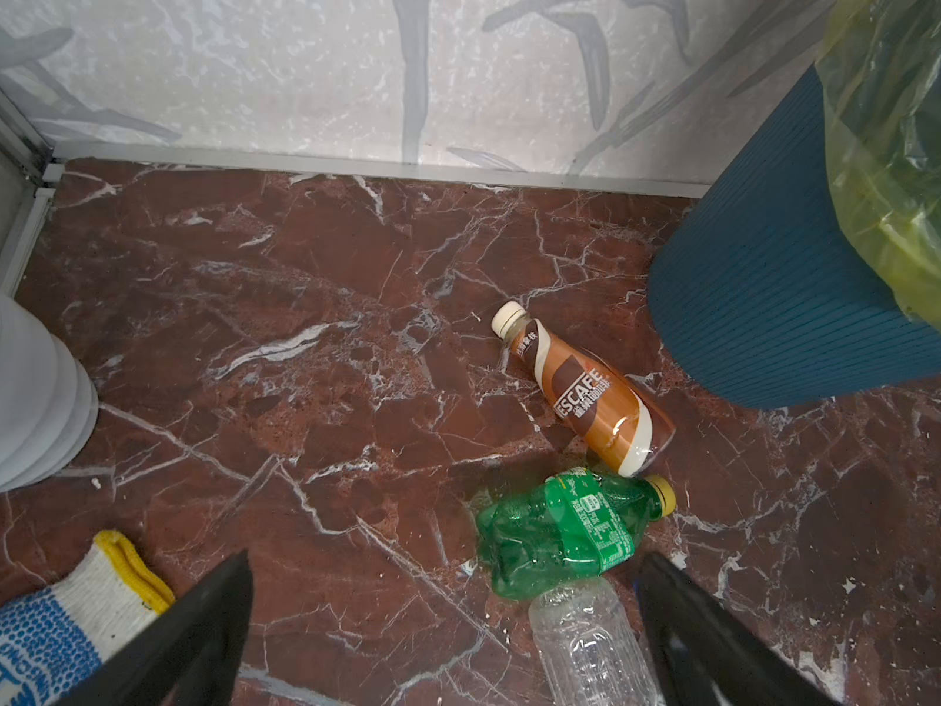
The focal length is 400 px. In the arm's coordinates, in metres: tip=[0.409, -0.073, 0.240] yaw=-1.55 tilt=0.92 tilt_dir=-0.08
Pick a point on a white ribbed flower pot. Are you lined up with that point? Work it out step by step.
White ribbed flower pot: at (22, 392)
Where the gripper would land if lowered vertically: (402, 565)
Error right in the image ≈ -0.219 m
Error up in the image ≈ 0.086 m
Image right, in the arm's axes = (cos(yaw), sin(yaw)) = (cos(-1.55), sin(-1.55)) = (0.021, -1.000)
Image up, in the arm's axes = (-sin(yaw), cos(yaw)) = (1.000, 0.021)
Move = error right × image right + error up × image up = -0.219 × (0.021, -1.000) + 0.086 × (1.000, 0.021) = (0.081, 0.221) m
Goal = tip + move = (0.409, -0.073) + (0.081, 0.221) = (0.490, 0.148) m
Distance to move = √(0.081² + 0.221²) = 0.235 m
Lined up (within 0.02 m)? 0.235 ≥ 0.02, so no
